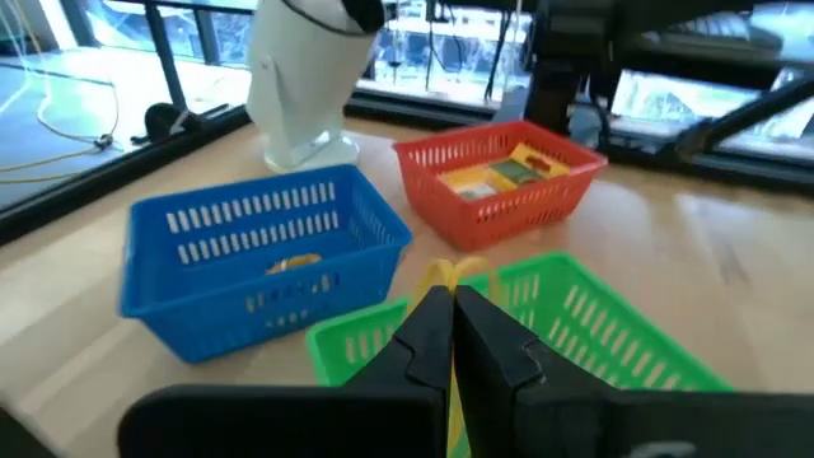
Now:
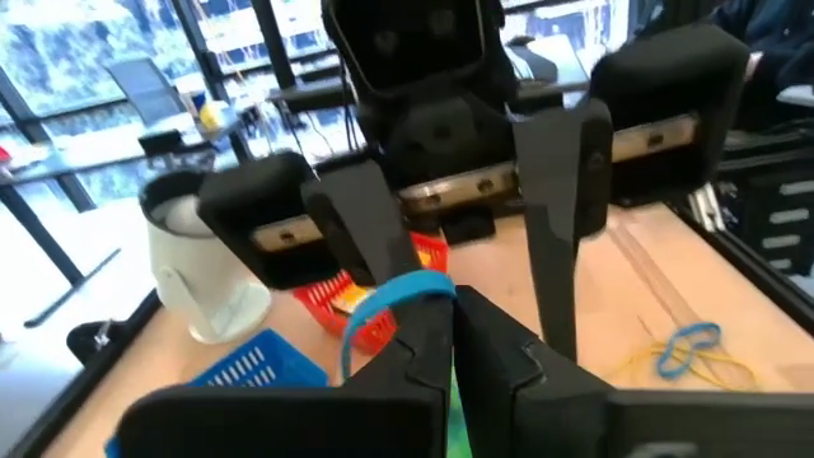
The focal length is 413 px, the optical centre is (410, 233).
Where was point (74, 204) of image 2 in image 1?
[204, 55]
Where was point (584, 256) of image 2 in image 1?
[774, 251]
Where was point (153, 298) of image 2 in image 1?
[239, 113]
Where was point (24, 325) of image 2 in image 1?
[132, 140]
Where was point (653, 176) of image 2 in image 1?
moved
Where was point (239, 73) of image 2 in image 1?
out of view
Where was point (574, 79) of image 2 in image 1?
[804, 56]
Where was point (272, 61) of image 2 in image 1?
out of view
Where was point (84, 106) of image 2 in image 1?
out of view
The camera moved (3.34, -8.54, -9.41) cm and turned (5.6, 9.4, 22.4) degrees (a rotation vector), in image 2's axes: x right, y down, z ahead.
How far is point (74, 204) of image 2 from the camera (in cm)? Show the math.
In image 1: (204, 55)
Lens distortion: small
Without the rotation = (204, 55) rotated by (-5.6, -9.4, -22.4) degrees = (68, 195)
Parallax in y = 195 - 204 = -9 px, too small to triangulate
Depth by eye ≈ 333.2 cm
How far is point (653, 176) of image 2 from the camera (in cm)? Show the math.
In image 1: it moved, so can't triangulate
Depth by eye ≈ 15.2 cm
